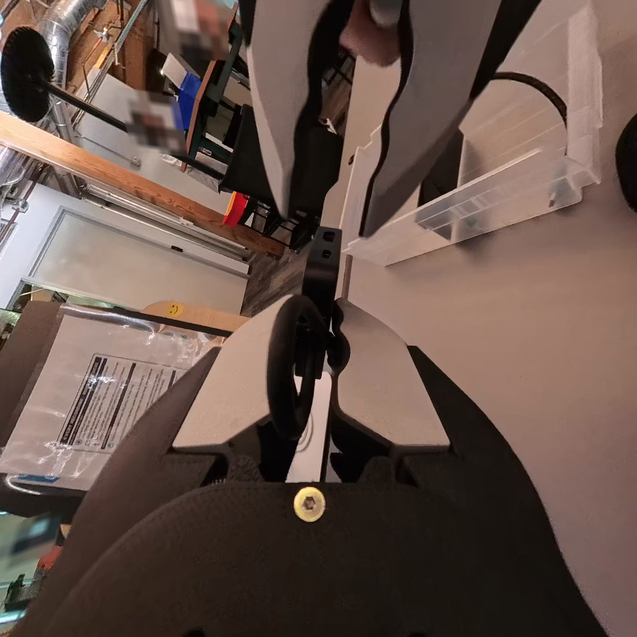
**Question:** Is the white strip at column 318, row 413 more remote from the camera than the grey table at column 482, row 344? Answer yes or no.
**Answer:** yes

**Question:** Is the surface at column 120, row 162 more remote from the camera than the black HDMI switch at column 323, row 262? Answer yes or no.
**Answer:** yes

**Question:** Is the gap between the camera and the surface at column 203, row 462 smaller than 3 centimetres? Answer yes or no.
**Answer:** no

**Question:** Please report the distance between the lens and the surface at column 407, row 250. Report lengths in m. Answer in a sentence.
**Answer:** The camera is separated from the surface at column 407, row 250 by 0.412 metres.

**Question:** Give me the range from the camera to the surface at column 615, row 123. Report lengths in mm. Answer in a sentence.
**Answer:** The camera sees the surface at column 615, row 123 at a depth of 259 millimetres.

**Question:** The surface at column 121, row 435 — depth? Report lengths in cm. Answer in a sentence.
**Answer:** The camera sees the surface at column 121, row 435 at a depth of 37.4 centimetres.

